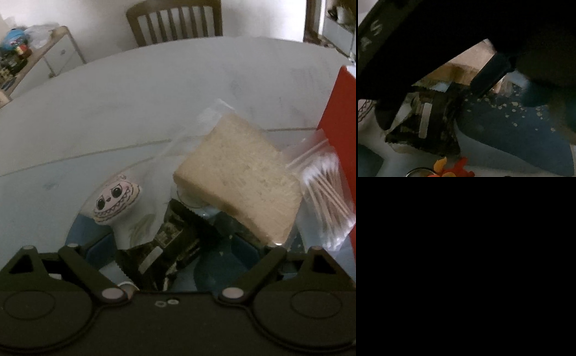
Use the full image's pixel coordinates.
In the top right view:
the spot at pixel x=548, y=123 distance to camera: 8.3 in
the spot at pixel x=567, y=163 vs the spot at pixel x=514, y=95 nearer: The spot at pixel x=567, y=163
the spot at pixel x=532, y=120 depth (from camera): 8.4 in
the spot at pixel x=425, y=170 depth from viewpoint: 6.3 in
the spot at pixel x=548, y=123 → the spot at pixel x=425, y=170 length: 5.0 in
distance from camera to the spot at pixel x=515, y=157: 6.9 in
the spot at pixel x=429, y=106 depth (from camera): 6.8 in
